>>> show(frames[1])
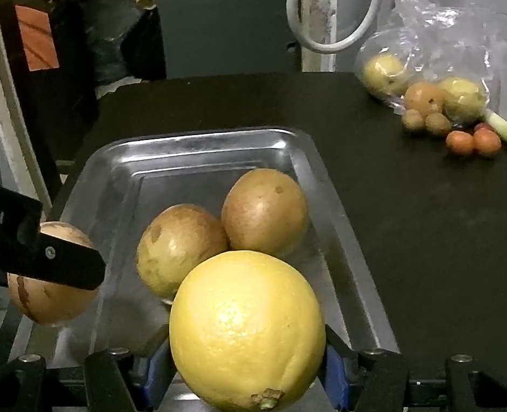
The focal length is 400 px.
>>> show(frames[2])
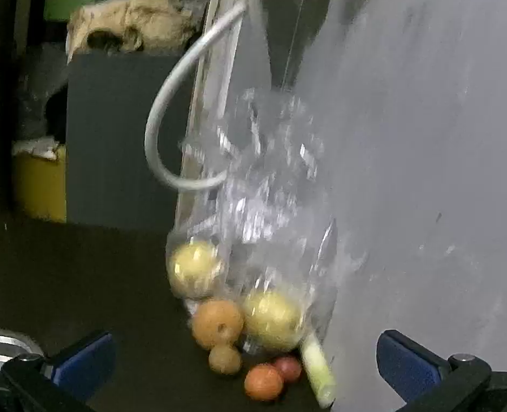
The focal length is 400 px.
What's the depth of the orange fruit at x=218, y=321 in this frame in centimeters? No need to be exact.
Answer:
35 centimetres
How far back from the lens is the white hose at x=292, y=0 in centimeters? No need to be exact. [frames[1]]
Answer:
62 centimetres
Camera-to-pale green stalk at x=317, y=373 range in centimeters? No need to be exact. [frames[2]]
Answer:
34 centimetres
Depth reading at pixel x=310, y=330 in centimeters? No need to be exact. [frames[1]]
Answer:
11 centimetres
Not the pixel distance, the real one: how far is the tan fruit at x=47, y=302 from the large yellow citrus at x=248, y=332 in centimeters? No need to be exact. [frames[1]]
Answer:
11 centimetres
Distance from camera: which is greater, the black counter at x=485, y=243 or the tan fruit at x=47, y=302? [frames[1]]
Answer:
the black counter
